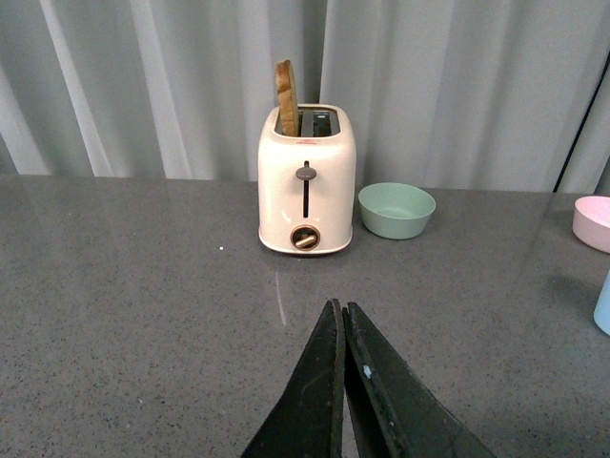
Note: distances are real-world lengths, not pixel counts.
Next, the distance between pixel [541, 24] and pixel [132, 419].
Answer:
about 760 mm
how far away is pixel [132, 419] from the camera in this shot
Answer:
about 328 mm
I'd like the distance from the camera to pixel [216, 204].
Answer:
about 679 mm
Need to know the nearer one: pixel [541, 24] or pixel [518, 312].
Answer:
pixel [518, 312]
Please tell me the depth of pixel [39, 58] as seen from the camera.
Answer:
about 657 mm
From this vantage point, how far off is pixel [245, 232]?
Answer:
about 598 mm
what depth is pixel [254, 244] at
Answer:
about 568 mm
